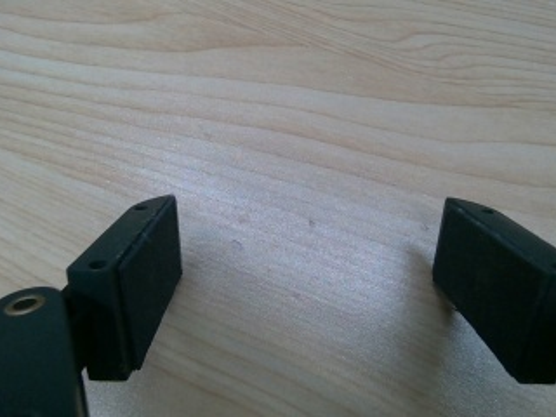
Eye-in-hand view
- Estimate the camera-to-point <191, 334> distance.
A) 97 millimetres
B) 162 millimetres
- A
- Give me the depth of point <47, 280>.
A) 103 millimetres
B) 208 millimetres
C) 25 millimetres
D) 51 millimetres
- A
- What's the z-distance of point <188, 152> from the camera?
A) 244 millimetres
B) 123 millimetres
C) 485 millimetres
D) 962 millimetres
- B
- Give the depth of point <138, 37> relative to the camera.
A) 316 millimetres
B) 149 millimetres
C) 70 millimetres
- B
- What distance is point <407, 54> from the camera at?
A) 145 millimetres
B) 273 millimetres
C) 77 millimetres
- A
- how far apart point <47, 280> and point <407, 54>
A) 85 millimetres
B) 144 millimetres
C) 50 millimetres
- B
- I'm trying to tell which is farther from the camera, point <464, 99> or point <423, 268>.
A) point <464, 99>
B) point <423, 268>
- A
